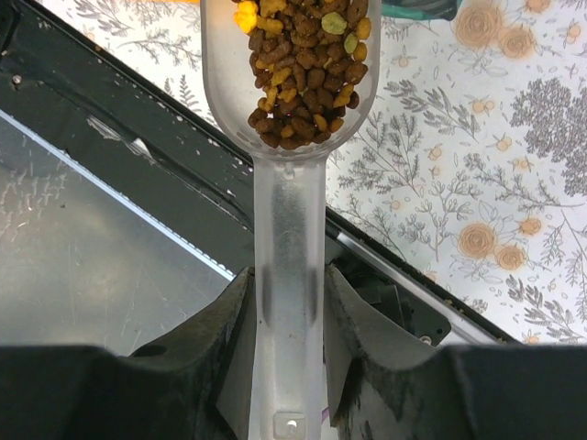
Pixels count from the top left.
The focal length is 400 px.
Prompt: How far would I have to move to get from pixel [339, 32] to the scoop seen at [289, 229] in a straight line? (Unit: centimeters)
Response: around 6.0 cm

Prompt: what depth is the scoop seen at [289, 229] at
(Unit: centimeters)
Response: around 12.8 cm

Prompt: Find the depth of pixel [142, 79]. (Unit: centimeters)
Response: around 45.5 cm

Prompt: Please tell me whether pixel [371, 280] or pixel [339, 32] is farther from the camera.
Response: pixel [371, 280]

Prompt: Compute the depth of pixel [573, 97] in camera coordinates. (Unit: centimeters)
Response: around 39.2 cm

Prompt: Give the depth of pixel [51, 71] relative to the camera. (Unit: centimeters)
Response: around 46.2 cm

